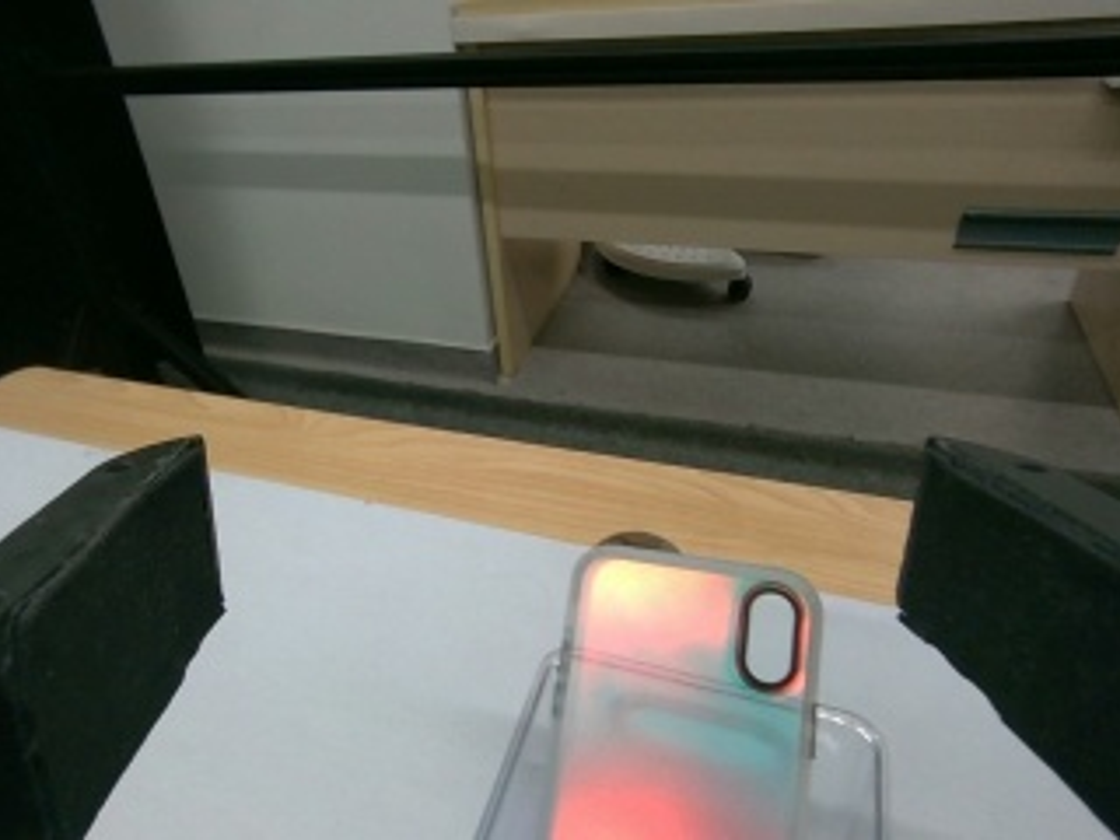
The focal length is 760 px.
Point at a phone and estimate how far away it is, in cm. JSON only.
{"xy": [684, 705], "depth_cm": 22.2}
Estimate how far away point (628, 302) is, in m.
1.900
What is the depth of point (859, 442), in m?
1.389
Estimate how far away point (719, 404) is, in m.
1.528
